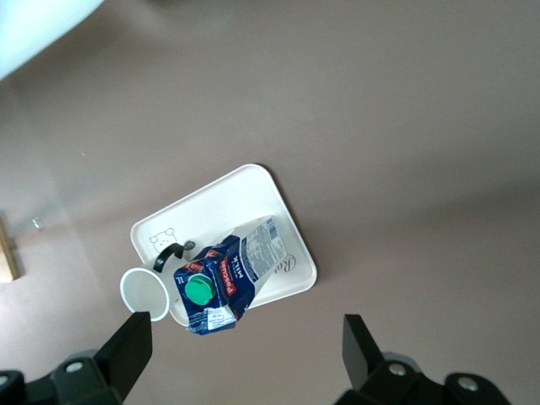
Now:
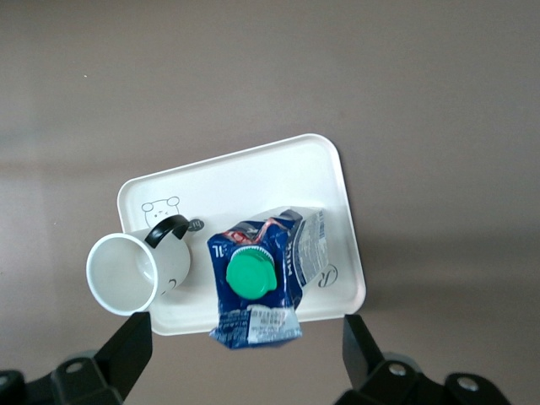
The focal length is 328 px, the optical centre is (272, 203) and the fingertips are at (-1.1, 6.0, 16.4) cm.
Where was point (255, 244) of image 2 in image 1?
[199, 272]
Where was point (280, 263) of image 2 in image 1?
[214, 281]
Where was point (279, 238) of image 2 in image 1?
[210, 266]
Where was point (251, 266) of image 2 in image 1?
[196, 287]
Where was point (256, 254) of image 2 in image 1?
[198, 279]
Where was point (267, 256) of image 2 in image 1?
[206, 278]
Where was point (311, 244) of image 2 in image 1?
[262, 247]
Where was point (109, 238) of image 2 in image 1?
[129, 272]
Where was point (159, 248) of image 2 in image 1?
[164, 271]
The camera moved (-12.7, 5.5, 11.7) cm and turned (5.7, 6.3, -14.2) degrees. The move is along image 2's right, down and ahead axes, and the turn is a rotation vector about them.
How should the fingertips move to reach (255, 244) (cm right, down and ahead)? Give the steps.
In image 1: (199, 272)
Lens distortion: small
With the camera's turn undone = (199, 272) rotated by (-5.7, -6.3, 14.2) degrees = (138, 284)
Shift in x = 138 - 255 = -117 px
Pixels from centre = 138 - 272 = -134 px
Depth = (focal length * move right - pixels from centre * move ahead) / shift = (328 * (-12.7) - (-134) * 11.7) / (-117) = (-4165.6 - (-1567.8)) / (-117) = -2597.8 / (-117) = 22.2 cm
Right of the camera = (x - centre x) * depth / focal length = (255 - 272) * 22.2 / 328 = -1.2 cm
Down from the camera = (y - centre y) * depth / focal length = (244 - 203) * 22.2 / 328 = 2.8 cm
Offset = (right, down, depth) - fingertips = (-1.2, 2.8, 22.2) - (-1.1, 6.0, 16.4) = (-0.1, -3.2, 5.8) cm
Between the fingers? no
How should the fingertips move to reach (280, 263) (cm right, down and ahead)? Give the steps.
In image 1: (214, 281)
Lens distortion: small
With the camera's turn undone = (214, 281) rotated by (-5.7, -6.3, 14.2) degrees = (151, 297)
Shift in x = 151 - 280 = -129 px
Pixels from centre = 151 - 272 = -121 px
Depth = (focal length * move right - pixels from centre * move ahead) / shift = (328 * (-12.7) - (-121) * 11.7) / (-129) = (-4165.6 - (-1415.7)) / (-129) = -2749.9 / (-129) = 21.3 cm
Right of the camera = (x - centre x) * depth / focal length = (280 - 272) * 21.3 / 328 = 0.5 cm
Down from the camera = (y - centre y) * depth / focal length = (263 - 203) * 21.3 / 328 = 3.9 cm
Offset = (right, down, depth) - fingertips = (0.5, 3.9, 21.3) - (-1.1, 6.0, 16.4) = (1.6, -2.1, 4.9) cm
Between the fingers? no
